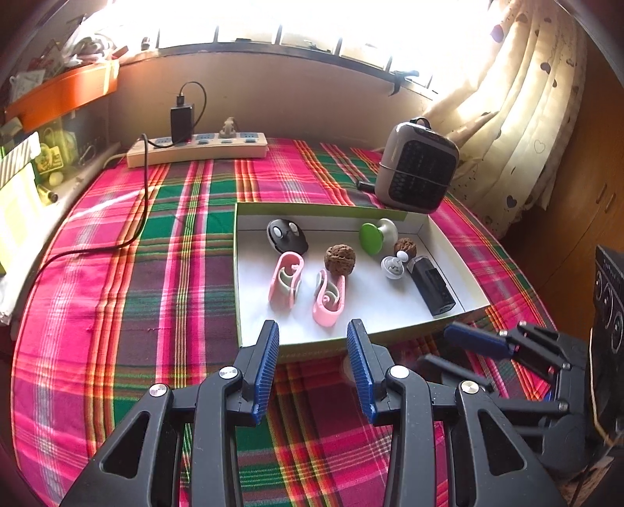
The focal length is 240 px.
[request] what is distance of the charger seen at column 182, row 121 to the camera
[reply] Looks like 0.303 m.
[request] what is distance of the spot at column 456, row 164 to the camera
[reply] Looks like 0.289 m.
[request] what is distance of the small grey heater seen at column 417, row 166 to the camera
[reply] Looks like 0.293 m.
